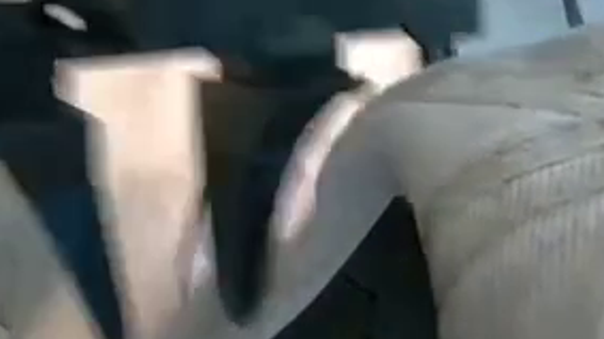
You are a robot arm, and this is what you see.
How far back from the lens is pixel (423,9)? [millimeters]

181 mm

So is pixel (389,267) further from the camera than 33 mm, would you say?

yes

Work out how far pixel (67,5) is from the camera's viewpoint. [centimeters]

15.3 cm

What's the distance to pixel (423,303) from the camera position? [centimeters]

7.0 cm

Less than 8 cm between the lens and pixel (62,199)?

no

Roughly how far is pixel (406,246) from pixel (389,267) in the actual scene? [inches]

0.3 in

